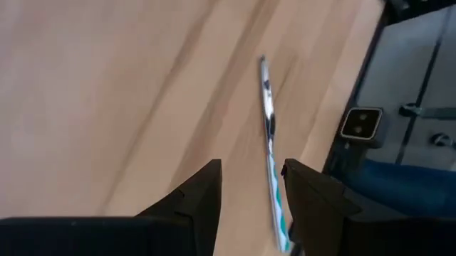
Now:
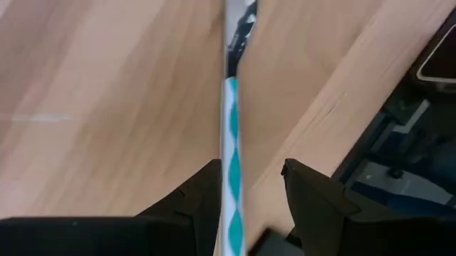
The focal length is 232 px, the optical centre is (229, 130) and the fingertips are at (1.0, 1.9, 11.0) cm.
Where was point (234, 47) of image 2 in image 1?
[270, 135]
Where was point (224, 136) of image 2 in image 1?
[271, 180]
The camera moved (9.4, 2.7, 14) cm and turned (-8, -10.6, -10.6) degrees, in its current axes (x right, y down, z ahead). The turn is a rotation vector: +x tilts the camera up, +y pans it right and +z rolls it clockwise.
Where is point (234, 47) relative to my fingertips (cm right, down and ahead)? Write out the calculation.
Match in image 1: (270, 135)
Lens distortion: small
Without the rotation = (270, 135) rotated by (8, 10.6, 10.6) degrees = (318, 114)
Shift in x = 318 - 234 = 84 px
Pixels from centre = 318 - 229 = 89 px
Depth = (focal length * move right - pixels from centre * move ahead) / shift = (232 * 9.4 - 89 * 14) / 84 = (2180.8 - 1246) / 84 = 934.8 / 84 = 11.1 cm
Right of the camera = (x - centre x) * depth / focal length = (234 - 229) * 11.1 / 232 = 0.2 cm
Down from the camera = (y - centre y) * depth / focal length = (47 - 130) * 11.1 / 232 = -4.0 cm
From the fingertips = (right, down, depth) - fingertips = (0.2, -4.0, 11.1) - (1.0, 1.9, 11.0) = (-0.8, -5.9, 0.1) cm
Between the fingers? no
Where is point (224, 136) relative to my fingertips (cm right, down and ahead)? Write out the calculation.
Match in image 1: (271, 180)
Lens distortion: small
Without the rotation = (271, 180) rotated by (8, 10.6, 10.6) degrees = (308, 160)
Shift in x = 308 - 224 = 84 px
Pixels from centre = 308 - 229 = 79 px
Depth = (focal length * move right - pixels from centre * move ahead) / shift = (232 * 9.4 - 79 * 14) / 84 = (2180.8 - 1106) / 84 = 1074.8 / 84 = 12.8 cm
Right of the camera = (x - centre x) * depth / focal length = (224 - 229) * 12.8 / 232 = -0.3 cm
Down from the camera = (y - centre y) * depth / focal length = (136 - 130) * 12.8 / 232 = 0.3 cm
From the fingertips = (right, down, depth) - fingertips = (-0.3, 0.3, 12.8) - (1.0, 1.9, 11.0) = (-1.3, -1.6, 1.8) cm
Between the fingers? no
